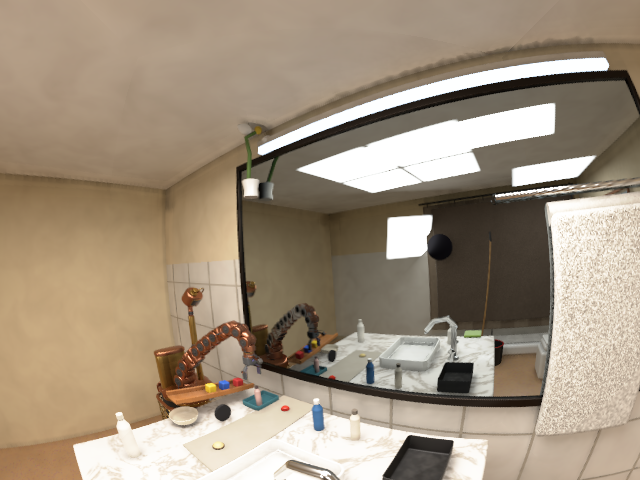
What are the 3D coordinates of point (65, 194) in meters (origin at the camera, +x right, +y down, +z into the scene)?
(-2.558, -0.457, 1.823)

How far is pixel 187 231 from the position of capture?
2.460 meters

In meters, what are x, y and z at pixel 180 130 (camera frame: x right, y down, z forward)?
(-0.966, -0.758, 1.589)

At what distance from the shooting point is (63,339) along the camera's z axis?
5.413 ft

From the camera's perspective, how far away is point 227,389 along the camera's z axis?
1.318m

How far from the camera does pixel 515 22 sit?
676mm

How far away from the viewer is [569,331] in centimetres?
69.5

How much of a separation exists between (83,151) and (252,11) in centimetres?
178.1

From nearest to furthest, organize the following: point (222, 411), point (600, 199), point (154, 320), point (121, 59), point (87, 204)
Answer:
point (600, 199)
point (121, 59)
point (222, 411)
point (87, 204)
point (154, 320)

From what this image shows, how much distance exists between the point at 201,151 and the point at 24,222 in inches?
78.23

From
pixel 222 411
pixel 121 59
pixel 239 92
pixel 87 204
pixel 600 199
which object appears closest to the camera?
pixel 600 199

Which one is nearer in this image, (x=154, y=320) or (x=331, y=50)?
(x=331, y=50)

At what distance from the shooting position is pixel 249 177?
170.4 cm

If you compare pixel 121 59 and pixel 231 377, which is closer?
pixel 121 59

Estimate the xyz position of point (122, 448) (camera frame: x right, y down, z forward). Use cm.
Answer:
(-92.6, 97.8, 74.5)

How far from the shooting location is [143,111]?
1253 millimetres

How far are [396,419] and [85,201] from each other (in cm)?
325.6

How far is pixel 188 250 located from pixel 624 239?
3116 millimetres

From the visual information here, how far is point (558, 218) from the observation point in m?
0.750

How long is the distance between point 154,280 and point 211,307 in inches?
40.89

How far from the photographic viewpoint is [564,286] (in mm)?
727

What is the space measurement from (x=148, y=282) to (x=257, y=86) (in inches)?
95.75

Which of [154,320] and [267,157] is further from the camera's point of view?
[154,320]
